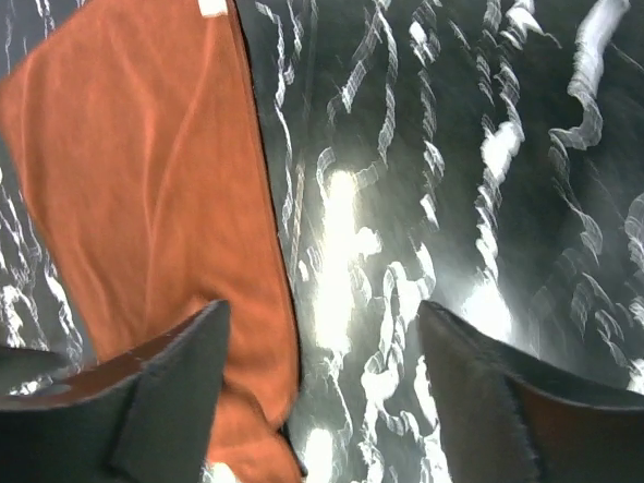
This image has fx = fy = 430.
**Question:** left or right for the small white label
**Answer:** Left.

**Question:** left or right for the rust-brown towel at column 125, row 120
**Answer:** Left.

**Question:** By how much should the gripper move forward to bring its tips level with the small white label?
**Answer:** 0.238m.

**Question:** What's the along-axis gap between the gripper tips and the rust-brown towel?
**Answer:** 0.224m.

